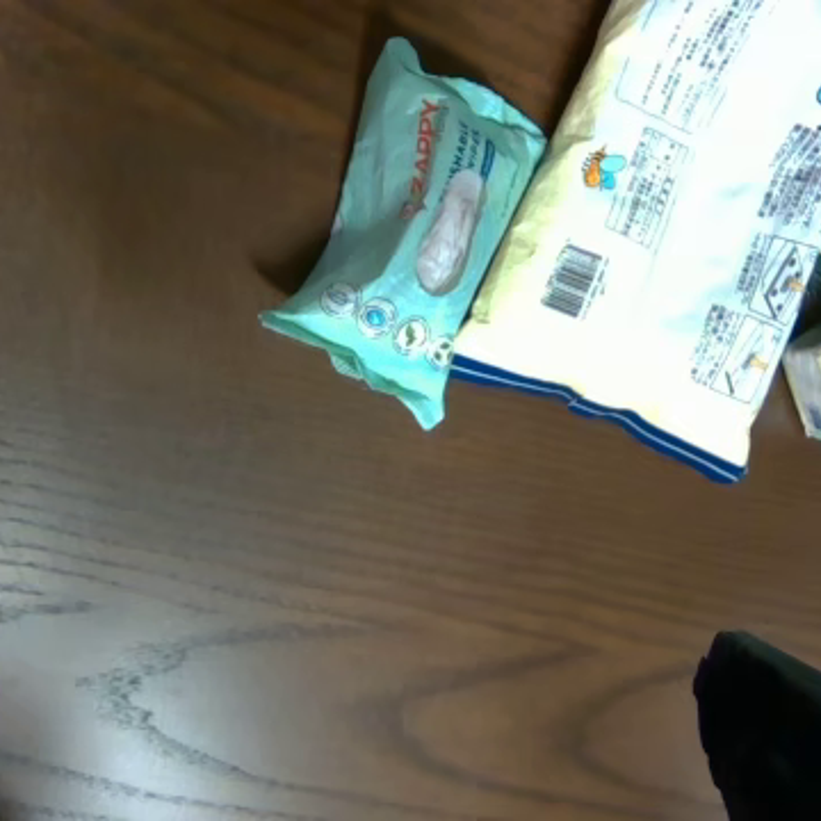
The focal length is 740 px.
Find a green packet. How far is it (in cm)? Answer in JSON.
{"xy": [450, 147], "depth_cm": 25.0}
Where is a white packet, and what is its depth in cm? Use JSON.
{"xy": [637, 304], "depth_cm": 26.9}
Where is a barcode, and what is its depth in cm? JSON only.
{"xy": [575, 272], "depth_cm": 26.9}
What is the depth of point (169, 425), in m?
0.27
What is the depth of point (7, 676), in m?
0.27
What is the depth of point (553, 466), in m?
0.32
